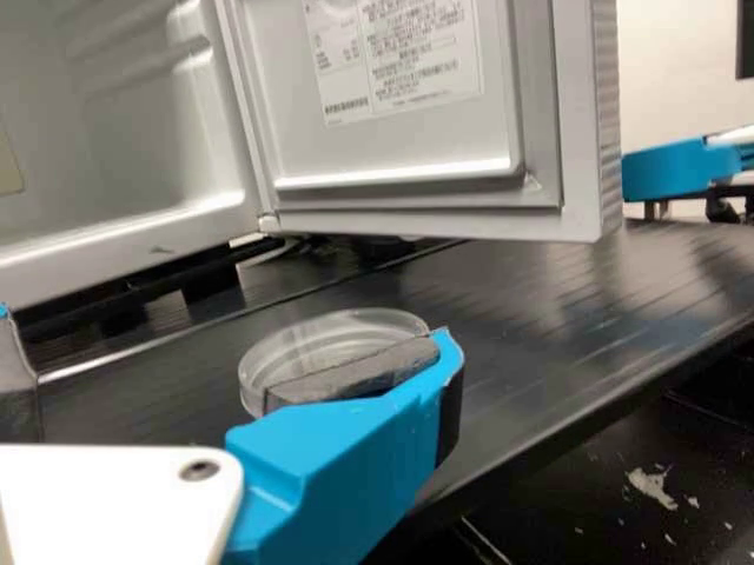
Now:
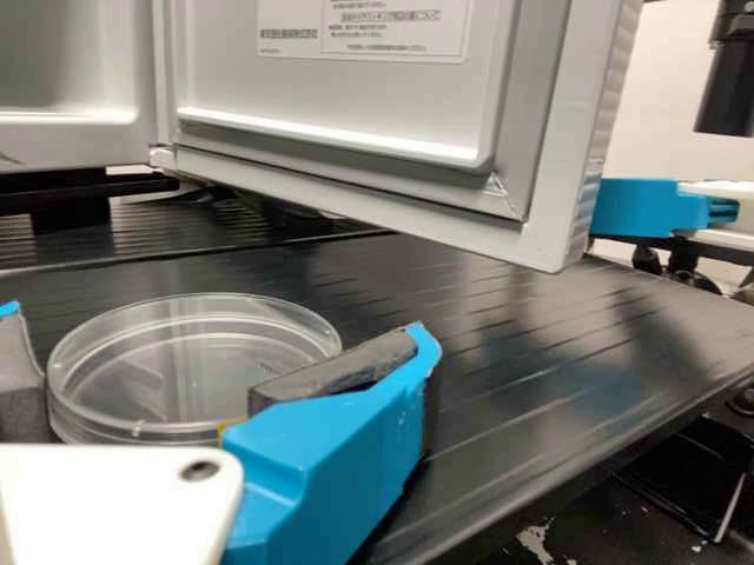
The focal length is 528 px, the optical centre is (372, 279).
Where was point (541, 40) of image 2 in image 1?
[537, 63]
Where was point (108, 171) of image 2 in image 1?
[231, 244]
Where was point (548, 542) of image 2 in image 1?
[668, 486]
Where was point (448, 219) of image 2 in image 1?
[500, 219]
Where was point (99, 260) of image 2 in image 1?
[237, 313]
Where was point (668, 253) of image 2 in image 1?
[743, 200]
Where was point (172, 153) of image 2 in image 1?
[275, 218]
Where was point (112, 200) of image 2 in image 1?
[238, 266]
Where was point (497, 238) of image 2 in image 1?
[542, 224]
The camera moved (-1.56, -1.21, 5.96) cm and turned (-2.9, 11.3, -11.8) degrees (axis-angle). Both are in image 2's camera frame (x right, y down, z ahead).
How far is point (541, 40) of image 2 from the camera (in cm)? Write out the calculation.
Same point in image 1: (537, 63)
Lens distortion: small
Without the rotation = (537, 63) rotated by (2.9, -11.3, 11.8) degrees = (472, 70)
Parallax in x = 472 − 541 = -69 px
Pixels from centre = 472 − 372 = 100 px
Depth = (focal length × move right − pixels from centre × move ahead) ÷ parallax = (528 × (-1.56) − 100 × 5.96) ÷ (-69) = (-823.68 − 596) ÷ (-69) = -1419.68 ÷ (-69) = 20.6 cm
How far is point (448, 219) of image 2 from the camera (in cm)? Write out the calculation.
Same point in image 1: (500, 219)
Lens distortion: small
Without the rotation = (500, 219) rotated by (2.9, -11.3, 11.8) degrees = (407, 210)
Parallax in x = 407 − 448 = -41 px
Pixels from centre = 407 − 372 = 35 px
Depth = (focal length × move right − pixels from centre × move ahead) ÷ parallax = (528 × (-1.56) − 35 × 5.96) ÷ (-41) = (-823.68 − 208.6) ÷ (-41) = -1032.28 ÷ (-41) = 25.2 cm
